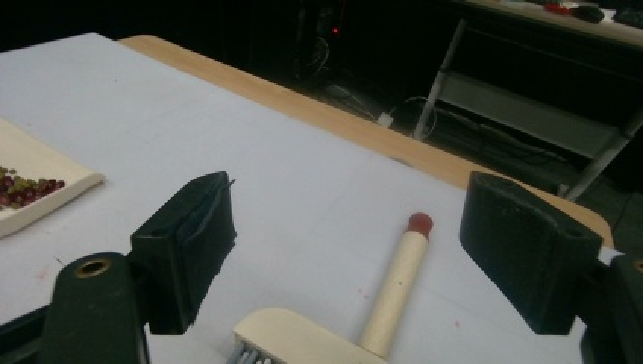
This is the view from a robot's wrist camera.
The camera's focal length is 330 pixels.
Depth-wise, of the brush at 395,293 and pixel 611,203, the nearer is the brush at 395,293.
The z-distance from the camera to pixel 40,149 is 32.3 cm.
In terms of distance to the camera, between pixel 249,216 and pixel 100,84 the larger belongs to pixel 100,84.
